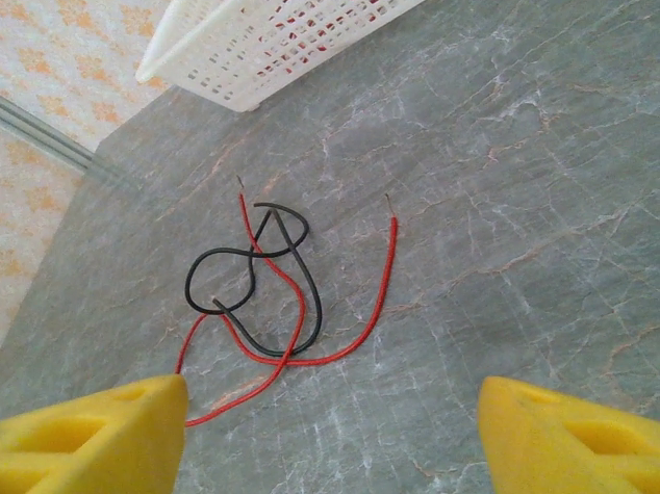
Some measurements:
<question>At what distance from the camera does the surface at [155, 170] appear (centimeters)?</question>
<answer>Approximately 54.7 centimeters.</answer>
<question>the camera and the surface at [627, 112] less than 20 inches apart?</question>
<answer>yep</answer>
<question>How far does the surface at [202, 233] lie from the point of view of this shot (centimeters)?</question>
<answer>38.9 centimeters.</answer>
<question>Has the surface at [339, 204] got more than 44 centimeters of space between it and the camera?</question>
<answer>nope</answer>
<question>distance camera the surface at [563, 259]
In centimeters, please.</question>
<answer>I'd say 18.0 centimeters.</answer>
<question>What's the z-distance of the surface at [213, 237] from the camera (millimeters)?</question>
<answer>Roughly 374 millimeters from the viewpoint.</answer>
